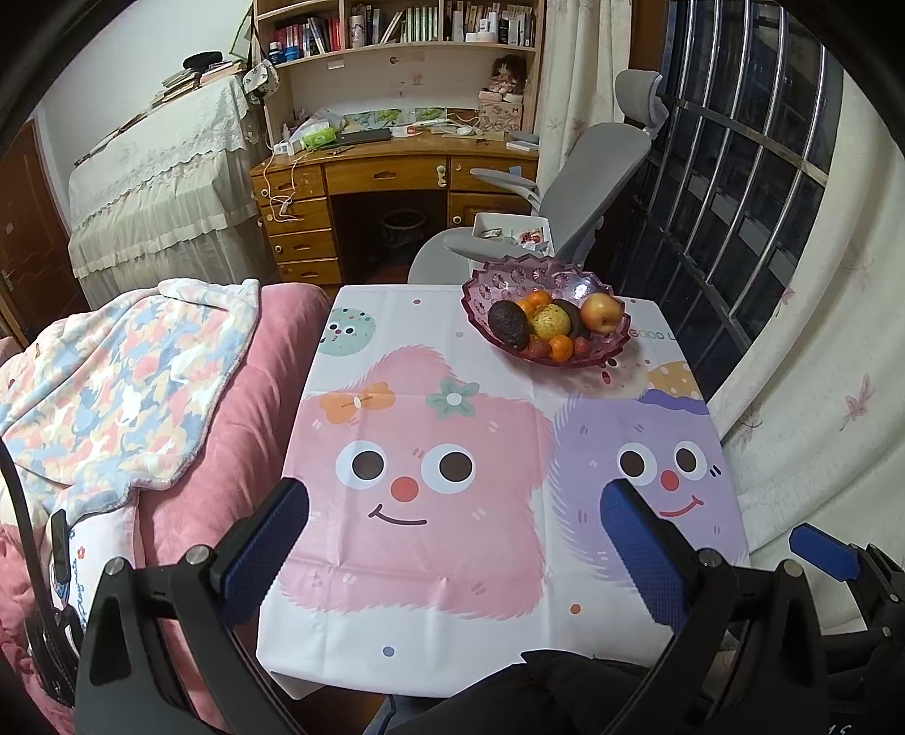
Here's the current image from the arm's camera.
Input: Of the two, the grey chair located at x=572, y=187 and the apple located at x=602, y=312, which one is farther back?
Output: The grey chair lies farther out.
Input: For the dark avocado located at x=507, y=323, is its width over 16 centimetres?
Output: No
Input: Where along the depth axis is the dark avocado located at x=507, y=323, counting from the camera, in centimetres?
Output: Looks like 47.4 centimetres.
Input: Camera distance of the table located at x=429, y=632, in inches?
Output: I'd say 11.9 inches.
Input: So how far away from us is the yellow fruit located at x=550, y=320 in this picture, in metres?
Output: It's about 0.498 metres away.
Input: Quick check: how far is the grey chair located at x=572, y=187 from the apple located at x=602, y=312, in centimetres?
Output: Around 54.8 centimetres.
